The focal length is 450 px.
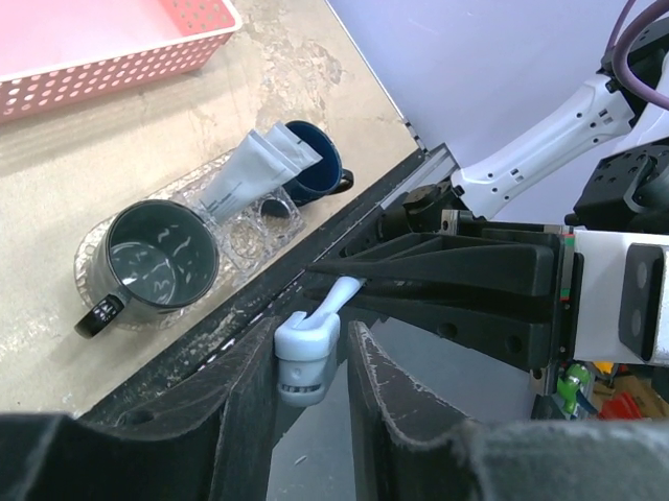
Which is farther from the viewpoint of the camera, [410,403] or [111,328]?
[111,328]

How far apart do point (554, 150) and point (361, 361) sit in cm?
48.3

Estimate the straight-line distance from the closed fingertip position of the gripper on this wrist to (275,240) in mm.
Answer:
399

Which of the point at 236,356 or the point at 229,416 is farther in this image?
the point at 236,356

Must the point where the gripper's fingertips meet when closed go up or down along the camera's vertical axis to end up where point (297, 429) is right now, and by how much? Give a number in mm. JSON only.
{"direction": "down", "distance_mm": 163}

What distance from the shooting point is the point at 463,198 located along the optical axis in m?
0.542

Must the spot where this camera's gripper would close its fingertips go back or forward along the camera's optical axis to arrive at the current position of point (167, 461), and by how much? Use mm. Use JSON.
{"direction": "back", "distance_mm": 103}

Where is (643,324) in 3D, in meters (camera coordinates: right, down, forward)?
(0.112, 0.027, 0.161)

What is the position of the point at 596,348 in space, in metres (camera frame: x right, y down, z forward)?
(0.114, 0.043, 0.194)

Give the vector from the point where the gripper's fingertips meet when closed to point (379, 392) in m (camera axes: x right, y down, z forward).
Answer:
(0.015, 0.001, -0.064)

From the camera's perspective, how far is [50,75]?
364 millimetres

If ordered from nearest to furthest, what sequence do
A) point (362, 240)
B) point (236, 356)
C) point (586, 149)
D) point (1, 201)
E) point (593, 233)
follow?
point (236, 356) → point (593, 233) → point (1, 201) → point (586, 149) → point (362, 240)

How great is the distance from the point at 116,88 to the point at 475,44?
56.3cm

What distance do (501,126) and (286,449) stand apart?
633mm

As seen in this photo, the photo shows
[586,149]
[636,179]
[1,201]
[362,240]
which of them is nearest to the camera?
[636,179]

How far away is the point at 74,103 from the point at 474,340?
0.435 m

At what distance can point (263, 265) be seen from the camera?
1.717ft

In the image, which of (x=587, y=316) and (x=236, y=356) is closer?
(x=236, y=356)

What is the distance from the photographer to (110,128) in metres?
0.456

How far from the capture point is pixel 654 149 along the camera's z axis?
299 mm

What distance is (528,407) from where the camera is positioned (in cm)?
75.6

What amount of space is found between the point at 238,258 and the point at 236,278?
2.3cm

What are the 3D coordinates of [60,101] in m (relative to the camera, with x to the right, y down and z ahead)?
(-0.254, -0.138, 0.415)

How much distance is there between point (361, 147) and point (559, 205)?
1.246 ft

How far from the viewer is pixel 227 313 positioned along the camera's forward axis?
47.4 cm

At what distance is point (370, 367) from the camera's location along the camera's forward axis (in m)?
0.097

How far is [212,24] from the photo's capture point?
521mm
